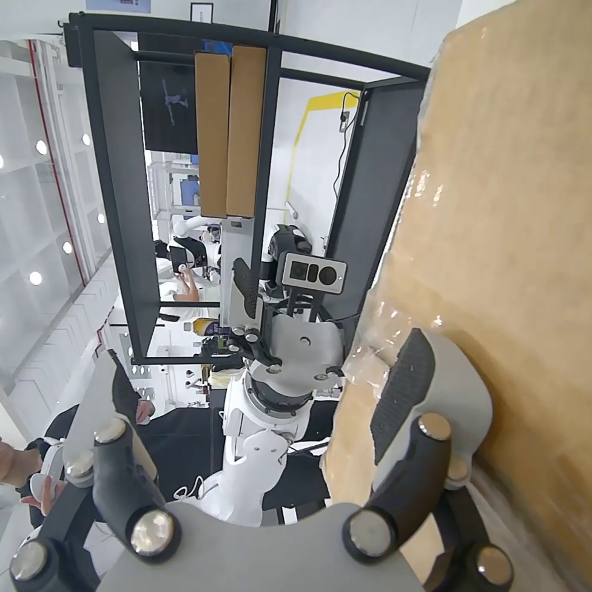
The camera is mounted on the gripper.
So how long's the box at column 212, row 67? It's 296mm long.
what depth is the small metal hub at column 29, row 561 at That's 53mm.
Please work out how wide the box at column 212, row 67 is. Just about 61mm.
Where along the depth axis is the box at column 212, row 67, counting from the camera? It's roughly 505mm from the lens.
